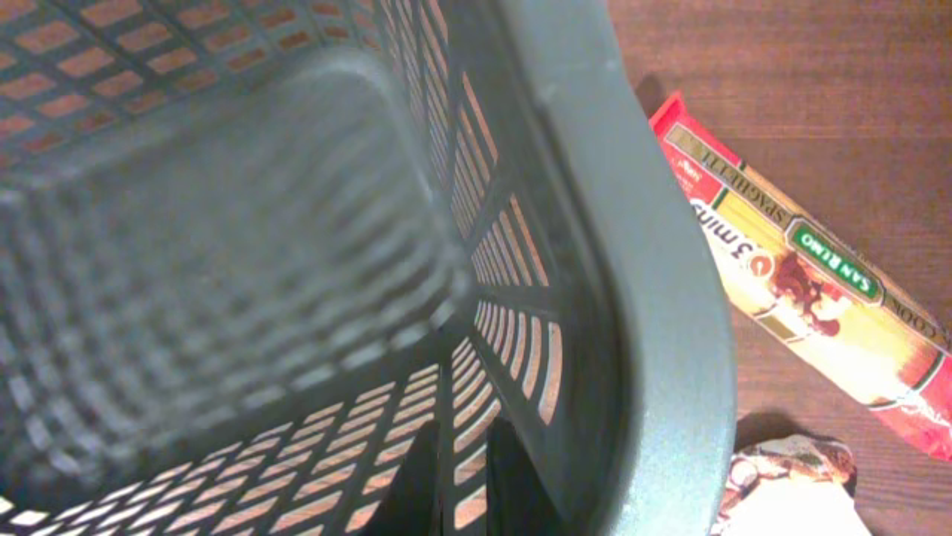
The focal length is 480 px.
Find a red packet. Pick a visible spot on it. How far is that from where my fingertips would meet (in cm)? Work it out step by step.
Where the fingertips would meet: at (470, 444), depth ≈ 9.5 cm
Red packet: at (805, 283), depth ≈ 32.4 cm
Forward = object depth - fingertip depth = 32.4 - 9.5 = 22.9 cm
Right of the fingertips ≈ 22.6 cm
Down from the fingertips ≈ -2.3 cm
Distance = √(forward² + right² + down²) = √(22.9² + 22.6² + (-2.3)²) = 32.3 cm
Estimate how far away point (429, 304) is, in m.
0.333
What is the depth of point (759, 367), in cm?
35.6
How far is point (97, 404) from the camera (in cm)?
33.6
